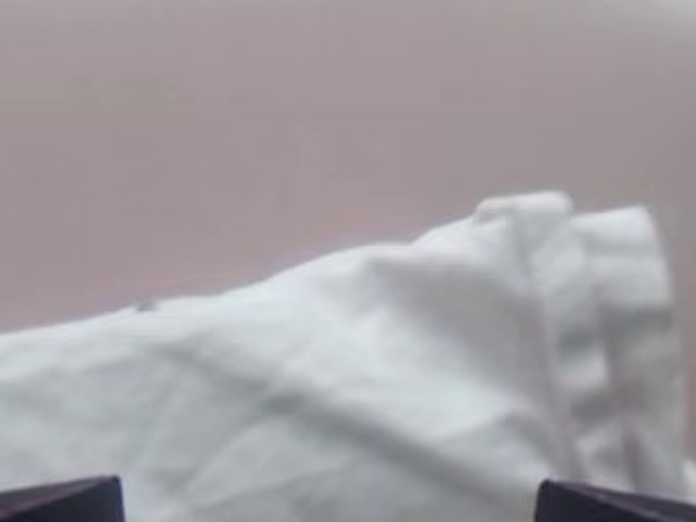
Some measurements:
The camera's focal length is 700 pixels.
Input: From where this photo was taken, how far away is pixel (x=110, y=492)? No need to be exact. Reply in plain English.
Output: Around 9 centimetres.
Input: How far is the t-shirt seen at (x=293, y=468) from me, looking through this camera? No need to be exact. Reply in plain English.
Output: Estimated at 17 centimetres.
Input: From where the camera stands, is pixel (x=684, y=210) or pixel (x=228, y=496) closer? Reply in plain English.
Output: Pixel (x=228, y=496) is nearer the lens.
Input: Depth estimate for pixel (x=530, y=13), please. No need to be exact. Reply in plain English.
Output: 43 centimetres or so.
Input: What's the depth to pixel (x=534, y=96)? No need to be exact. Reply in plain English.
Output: Around 39 centimetres.
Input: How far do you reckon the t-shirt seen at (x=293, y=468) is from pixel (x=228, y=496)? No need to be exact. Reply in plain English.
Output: Estimated: 2 centimetres.
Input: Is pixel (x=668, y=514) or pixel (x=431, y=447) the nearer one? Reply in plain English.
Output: Pixel (x=668, y=514) is closest.
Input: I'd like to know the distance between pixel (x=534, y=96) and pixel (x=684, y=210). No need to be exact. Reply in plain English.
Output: Straight line: 13 centimetres.
